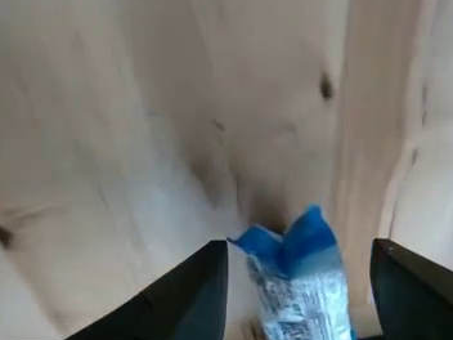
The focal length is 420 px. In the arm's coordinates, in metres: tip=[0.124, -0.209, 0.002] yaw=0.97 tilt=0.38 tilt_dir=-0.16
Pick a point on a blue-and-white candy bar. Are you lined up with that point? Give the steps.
Blue-and-white candy bar: at (294, 285)
Going straight down, the gripper lands at: (303, 249)
Error right in the image ≈ -0.003 m
Error up in the image ≈ -0.011 m
Image right, in the arm's axes = (cos(yaw), sin(yaw)) = (cos(0.97), sin(0.97)) = (0.565, 0.825)
Image up, in the arm's axes = (-sin(yaw), cos(yaw)) = (-0.825, 0.565)
Move = error right × image right + error up × image up = -0.003 × (0.565, 0.825) + (-0.011) × (-0.825, 0.565) = (0.007, -0.009) m
Goal = tip + move = (0.124, -0.209) + (0.007, -0.009) = (0.131, -0.218) m
Distance to move = √(0.007² + (-0.009)²) = 0.011 m
Lined up (within 0.02 m)? 0.011 < 0.02, so yes
